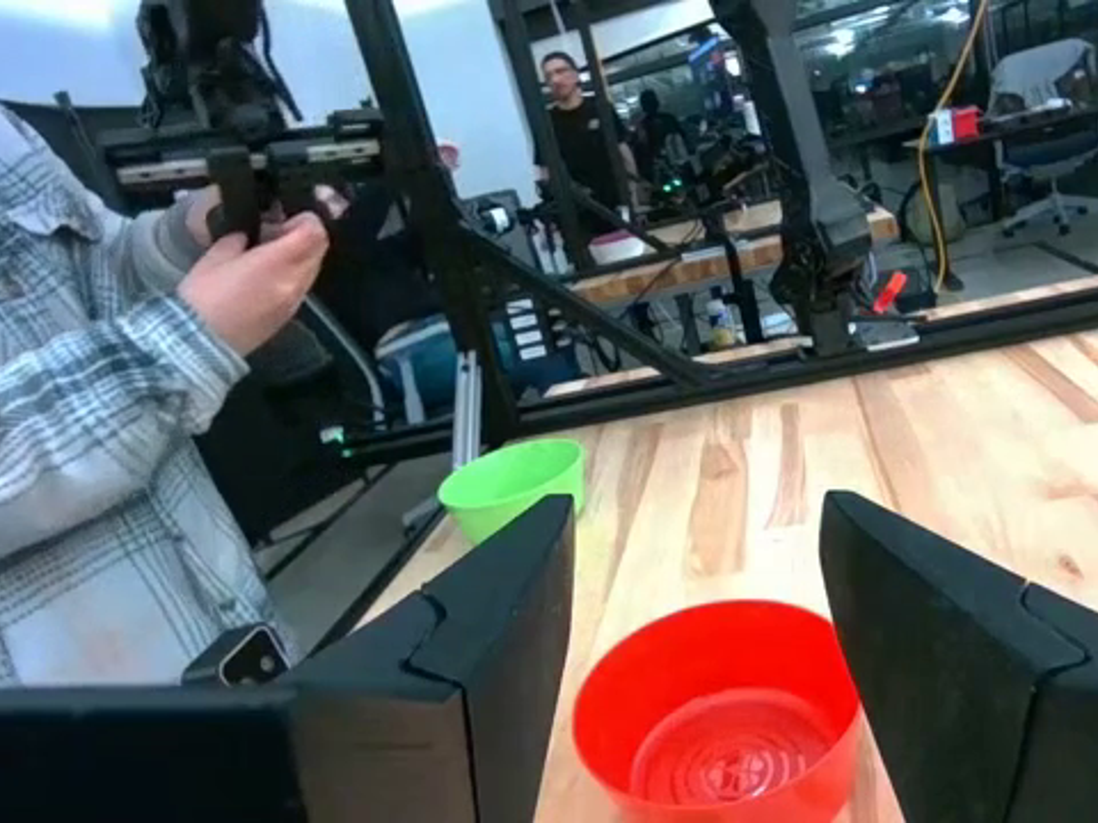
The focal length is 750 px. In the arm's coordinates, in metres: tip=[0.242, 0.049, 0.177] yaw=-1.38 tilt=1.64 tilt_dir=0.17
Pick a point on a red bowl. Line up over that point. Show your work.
Red bowl: pixel (719, 709)
Spot straight below the gripper: below the picture
Offset right in the picture ≈ -0.029 m
Offset up in the picture ≈ 0.198 m
Picture right, in the arm's axes = (cos(yaw), sin(yaw)) = (cos(-1.38), sin(-1.38)) = (0.190, -0.982)
Picture up, in the arm's axes = (-sin(yaw), cos(yaw)) = (0.982, 0.190)
Move = offset right × picture right + offset up × picture up = -0.029 × (0.190, -0.982) + 0.198 × (0.982, 0.190) = (0.189, 0.066) m
Target = tip + move = (0.242, 0.049) + (0.189, 0.066) = (0.431, 0.115) m
Length of the move = √(0.189² + 0.066²) = 0.200 m
Lined up before the move (within 0.02 m)? 0.200 ≥ 0.02, so no
